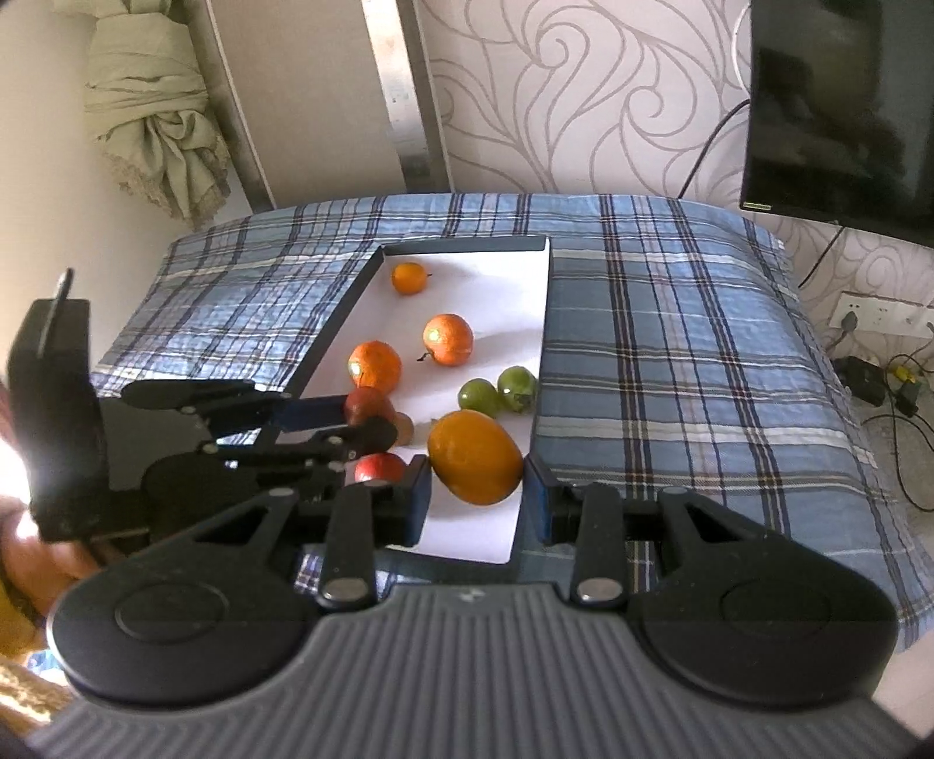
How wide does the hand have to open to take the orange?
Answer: 3 cm
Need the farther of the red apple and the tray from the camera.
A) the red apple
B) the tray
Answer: B
